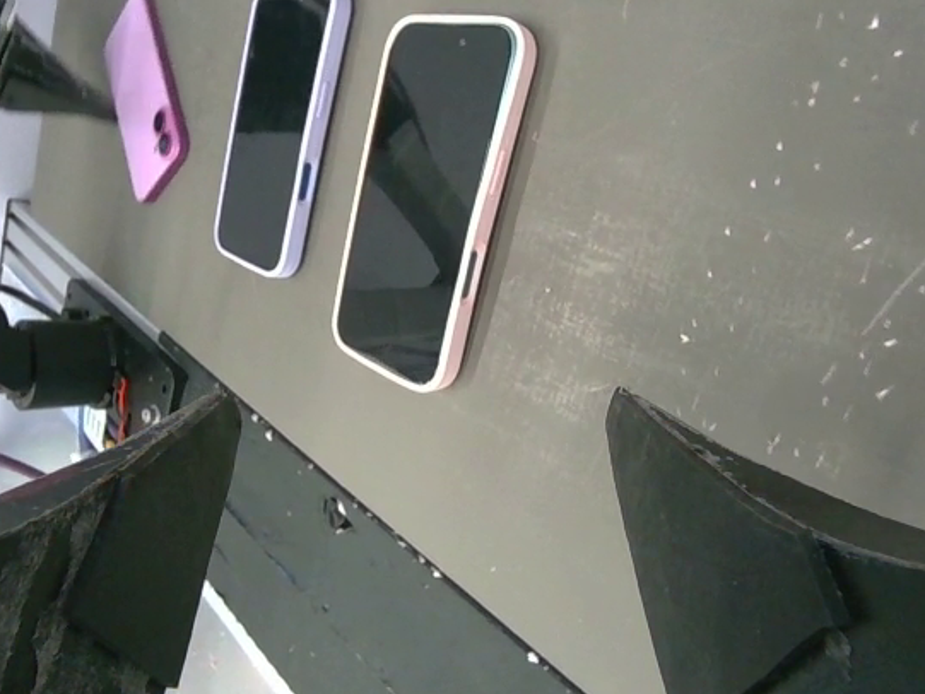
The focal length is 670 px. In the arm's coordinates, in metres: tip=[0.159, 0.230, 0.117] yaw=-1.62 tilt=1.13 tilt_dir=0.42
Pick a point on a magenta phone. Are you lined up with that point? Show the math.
Magenta phone: at (141, 79)
Spot straight below the gripper: (637, 393)
Offset right in the image ≈ -0.361 m
Offset up in the image ≈ 0.207 m
Image right, in the arm's axes = (cos(yaw), sin(yaw)) = (cos(-1.62), sin(-1.62)) = (-0.049, -0.999)
Image up, in the arm's axes = (-sin(yaw), cos(yaw)) = (0.999, -0.049)
Move = offset right * image right + offset up * image up = -0.361 * (-0.049, -0.999) + 0.207 * (0.999, -0.049) = (0.224, 0.350) m
New position = tip + move = (0.159, 0.230) + (0.224, 0.350) = (0.383, 0.580) m
Distance to move = sqrt(0.224^2 + 0.350^2) = 0.416 m
Lined up (within 0.02 m)? 0.416 >= 0.02, so no
